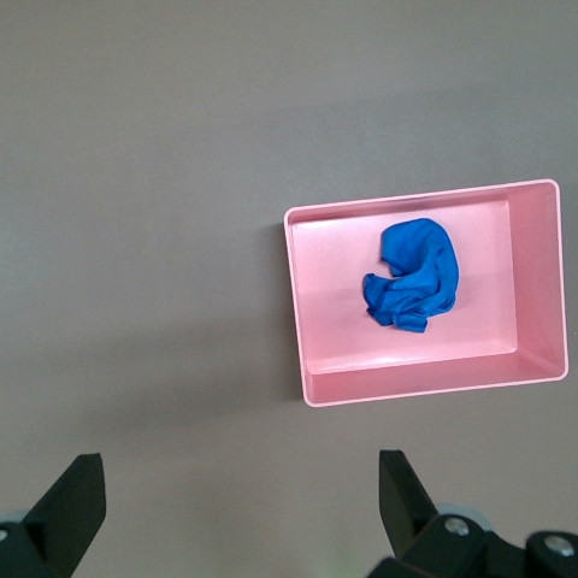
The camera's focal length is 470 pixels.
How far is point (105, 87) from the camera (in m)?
0.623
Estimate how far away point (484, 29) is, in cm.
60.5
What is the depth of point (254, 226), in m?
0.639
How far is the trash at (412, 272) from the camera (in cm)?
62.0
